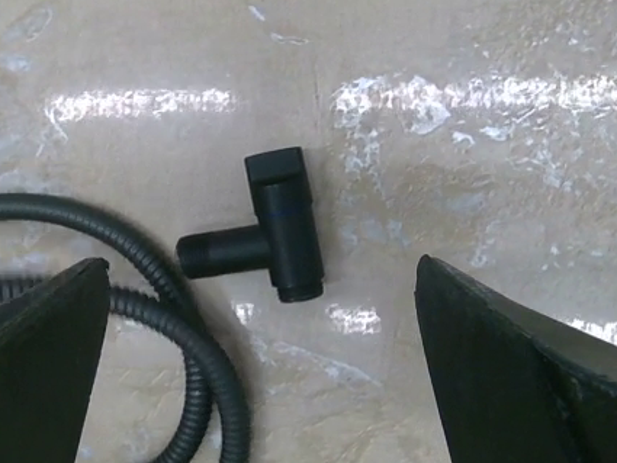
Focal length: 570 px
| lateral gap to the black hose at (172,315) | 0.041 metres to the left |
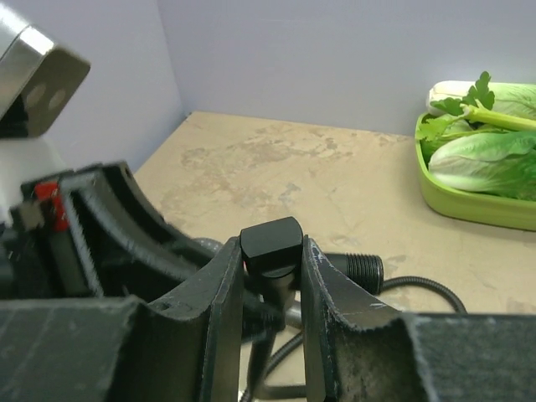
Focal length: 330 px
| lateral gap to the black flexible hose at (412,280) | 0.207 metres to the right |
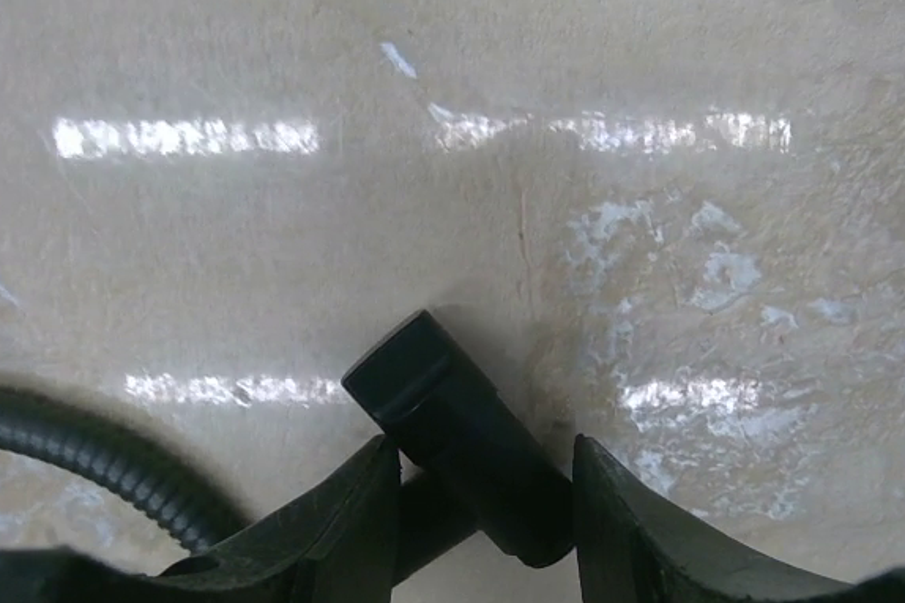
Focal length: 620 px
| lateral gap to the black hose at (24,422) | 0.116 metres to the left |
